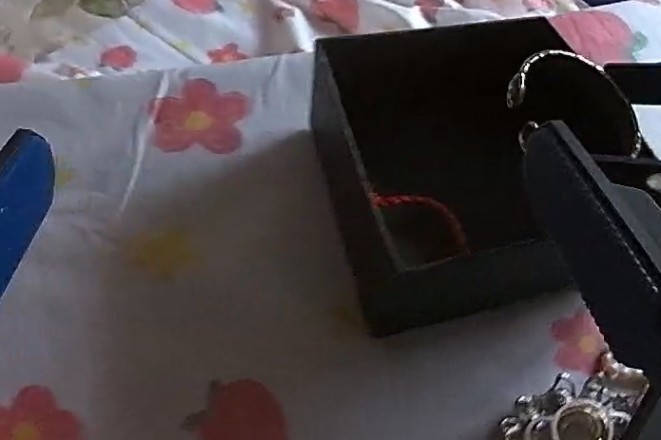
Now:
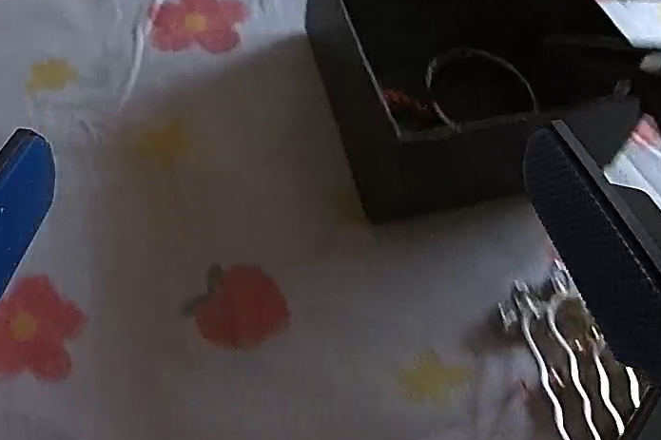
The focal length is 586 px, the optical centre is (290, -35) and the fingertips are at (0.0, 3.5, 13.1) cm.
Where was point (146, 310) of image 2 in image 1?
[146, 424]
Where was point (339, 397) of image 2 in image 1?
out of view
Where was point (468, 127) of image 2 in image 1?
[467, 254]
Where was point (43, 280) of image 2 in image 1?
[44, 393]
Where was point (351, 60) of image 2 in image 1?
[352, 175]
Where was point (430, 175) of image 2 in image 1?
[431, 291]
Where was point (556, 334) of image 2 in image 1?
out of view
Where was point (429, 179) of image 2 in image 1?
[430, 295]
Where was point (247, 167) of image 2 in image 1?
[248, 278]
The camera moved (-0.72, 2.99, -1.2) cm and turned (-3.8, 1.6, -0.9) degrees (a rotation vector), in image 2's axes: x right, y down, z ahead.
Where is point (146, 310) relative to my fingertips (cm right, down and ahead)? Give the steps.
Same point in image 1: (146, 424)
Lens distortion: too large to triangulate
Depth by eye ≈ 17.8 cm
Right of the camera ≈ -5.1 cm
Down from the camera ≈ 12.3 cm
Offset = (right, down, depth) - fingertips = (-5.1, 12.3, 17.8) - (0.0, 3.5, 13.1) = (-5.1, 8.8, 4.7) cm
Would closing now pinch that exact spot? no
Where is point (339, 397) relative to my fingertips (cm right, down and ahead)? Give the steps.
Same point in image 1: out of view, so can't triangulate
Depth by eye ≈ 15.5 cm
Right of the camera ≈ 1.6 cm
Down from the camera ≈ 14.4 cm
Offset = (right, down, depth) - fingertips = (1.6, 14.4, 15.5) - (0.0, 3.5, 13.1) = (1.6, 10.9, 2.4) cm
Would closing now pinch that exact spot? no
